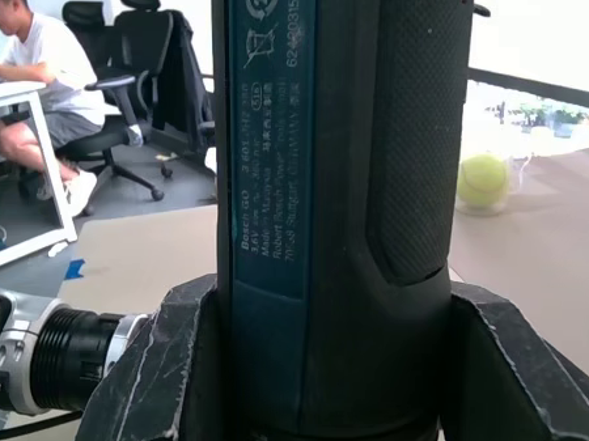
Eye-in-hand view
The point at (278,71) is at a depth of 2.5 inches.
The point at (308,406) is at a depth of 2.9 inches.
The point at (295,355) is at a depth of 2.8 inches.
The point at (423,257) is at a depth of 2.8 inches.
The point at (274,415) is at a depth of 3.0 inches.
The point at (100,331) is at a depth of 11.2 inches.
